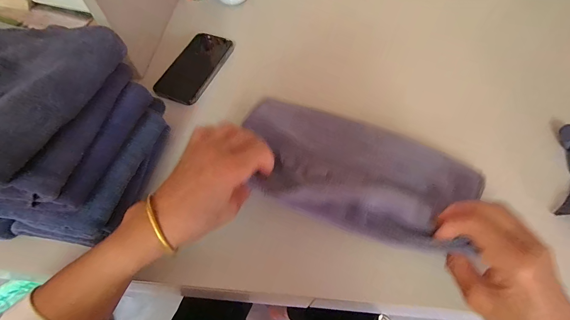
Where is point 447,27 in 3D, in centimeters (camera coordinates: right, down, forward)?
(39.6, -32.4, 70.5)

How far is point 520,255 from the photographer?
0.688 ft

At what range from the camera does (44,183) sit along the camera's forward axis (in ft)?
0.774

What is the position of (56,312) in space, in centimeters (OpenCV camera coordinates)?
(-18.4, 12.3, 23.3)

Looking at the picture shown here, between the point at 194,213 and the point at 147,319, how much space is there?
38.30 inches

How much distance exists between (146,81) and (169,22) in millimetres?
153

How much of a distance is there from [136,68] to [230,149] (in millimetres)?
299

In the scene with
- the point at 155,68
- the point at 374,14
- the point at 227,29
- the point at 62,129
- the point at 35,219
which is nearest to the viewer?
the point at 62,129

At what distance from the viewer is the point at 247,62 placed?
0.755 metres

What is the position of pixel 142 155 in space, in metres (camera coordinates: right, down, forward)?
(-0.161, -0.005, 0.327)

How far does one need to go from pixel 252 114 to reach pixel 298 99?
1.666 feet

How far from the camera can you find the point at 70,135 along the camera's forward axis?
0.824 ft

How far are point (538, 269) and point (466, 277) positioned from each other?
0.053 metres

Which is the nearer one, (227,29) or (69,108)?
(69,108)

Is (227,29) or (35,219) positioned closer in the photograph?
(35,219)

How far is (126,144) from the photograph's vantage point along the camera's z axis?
1.010ft

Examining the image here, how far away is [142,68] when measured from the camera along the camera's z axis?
1.541ft

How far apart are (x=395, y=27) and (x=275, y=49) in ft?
1.060

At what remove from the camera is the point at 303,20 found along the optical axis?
0.744 meters

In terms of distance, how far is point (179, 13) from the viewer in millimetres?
569

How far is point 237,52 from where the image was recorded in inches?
28.60

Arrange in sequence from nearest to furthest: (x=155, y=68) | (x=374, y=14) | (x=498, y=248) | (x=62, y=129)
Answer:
(x=498, y=248), (x=62, y=129), (x=155, y=68), (x=374, y=14)

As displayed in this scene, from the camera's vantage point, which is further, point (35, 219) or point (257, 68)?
point (257, 68)
